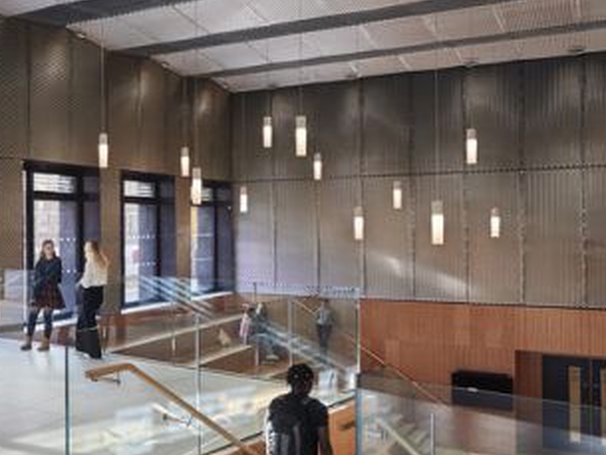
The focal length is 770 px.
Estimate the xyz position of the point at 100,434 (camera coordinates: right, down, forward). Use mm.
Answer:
(-1269, 1289, 4695)

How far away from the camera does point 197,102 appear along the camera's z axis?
14889 mm

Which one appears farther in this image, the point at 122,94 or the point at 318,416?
the point at 122,94

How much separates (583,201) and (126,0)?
8243 mm

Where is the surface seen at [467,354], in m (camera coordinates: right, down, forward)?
(2.70, 2.16, 14.04)

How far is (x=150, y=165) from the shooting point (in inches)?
529

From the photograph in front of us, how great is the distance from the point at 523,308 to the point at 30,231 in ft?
27.0

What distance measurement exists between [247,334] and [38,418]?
8.67ft

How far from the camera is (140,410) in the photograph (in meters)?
5.22

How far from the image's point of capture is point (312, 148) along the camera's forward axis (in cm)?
1550

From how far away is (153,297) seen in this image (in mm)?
11543

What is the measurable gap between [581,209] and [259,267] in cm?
587

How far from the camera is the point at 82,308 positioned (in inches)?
371

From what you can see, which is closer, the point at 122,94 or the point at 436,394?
the point at 436,394

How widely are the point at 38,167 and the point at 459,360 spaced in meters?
7.89

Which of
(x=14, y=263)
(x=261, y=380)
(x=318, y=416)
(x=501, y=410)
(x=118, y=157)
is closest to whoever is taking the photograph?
(x=501, y=410)

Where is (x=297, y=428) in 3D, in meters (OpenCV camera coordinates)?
(-0.06, 1.24, 4.90)

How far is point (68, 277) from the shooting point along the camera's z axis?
1088cm

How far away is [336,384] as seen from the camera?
872cm

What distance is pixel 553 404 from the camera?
334 cm

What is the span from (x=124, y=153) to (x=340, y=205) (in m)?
4.49

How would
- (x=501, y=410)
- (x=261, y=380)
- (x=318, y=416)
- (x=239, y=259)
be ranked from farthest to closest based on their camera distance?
(x=239, y=259)
(x=261, y=380)
(x=318, y=416)
(x=501, y=410)

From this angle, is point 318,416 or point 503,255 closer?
point 318,416
